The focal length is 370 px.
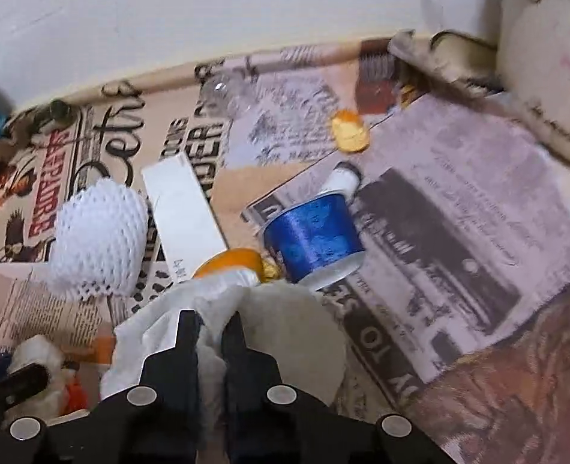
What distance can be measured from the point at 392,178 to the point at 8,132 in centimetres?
52.5

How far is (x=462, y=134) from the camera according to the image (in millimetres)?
359

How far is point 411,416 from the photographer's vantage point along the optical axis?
0.209 metres

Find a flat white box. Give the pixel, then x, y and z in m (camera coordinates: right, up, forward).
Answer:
[183,210], at (-0.087, 0.019, 0.312)

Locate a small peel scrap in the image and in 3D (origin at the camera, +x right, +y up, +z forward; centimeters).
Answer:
(351, 128), at (7.2, 10.4, 36.6)

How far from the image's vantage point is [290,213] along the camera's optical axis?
237 mm

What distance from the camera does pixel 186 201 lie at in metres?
0.318

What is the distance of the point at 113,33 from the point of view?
1.321ft

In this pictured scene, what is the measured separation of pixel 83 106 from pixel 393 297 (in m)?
0.493

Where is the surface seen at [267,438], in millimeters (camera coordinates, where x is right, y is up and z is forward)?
(-2, -43, 69)

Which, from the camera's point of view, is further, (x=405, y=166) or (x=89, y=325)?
(x=405, y=166)

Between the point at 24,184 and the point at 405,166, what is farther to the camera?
the point at 24,184

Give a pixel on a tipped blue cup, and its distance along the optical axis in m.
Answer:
(312,234), 0.233 m

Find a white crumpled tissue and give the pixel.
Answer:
(291, 316)

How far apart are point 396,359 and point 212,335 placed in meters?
0.170

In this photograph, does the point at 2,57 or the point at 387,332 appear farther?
the point at 2,57

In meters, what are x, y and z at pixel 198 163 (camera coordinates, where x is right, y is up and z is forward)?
(-0.088, 0.071, 0.372)

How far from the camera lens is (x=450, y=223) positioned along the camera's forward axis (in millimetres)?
295

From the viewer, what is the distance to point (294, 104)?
41.7 centimetres

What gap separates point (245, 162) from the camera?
365 mm

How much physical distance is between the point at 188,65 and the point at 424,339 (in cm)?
42.1
